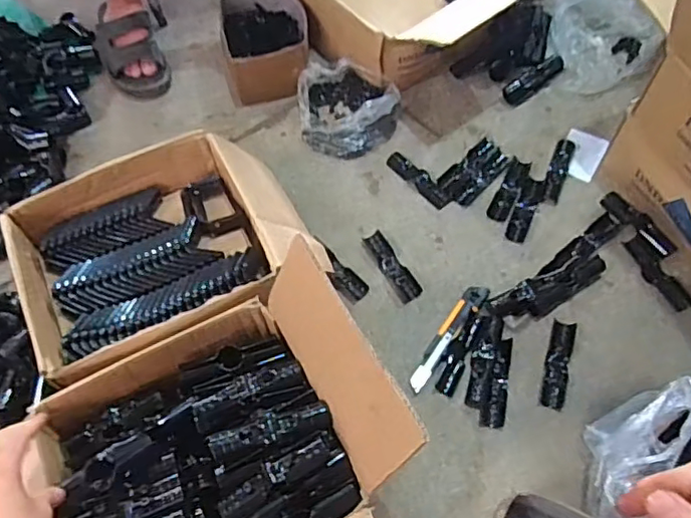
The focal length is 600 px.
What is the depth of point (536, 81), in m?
1.078
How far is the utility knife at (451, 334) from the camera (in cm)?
86.2
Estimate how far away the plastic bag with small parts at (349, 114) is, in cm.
106.2
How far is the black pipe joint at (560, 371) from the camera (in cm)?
83.7
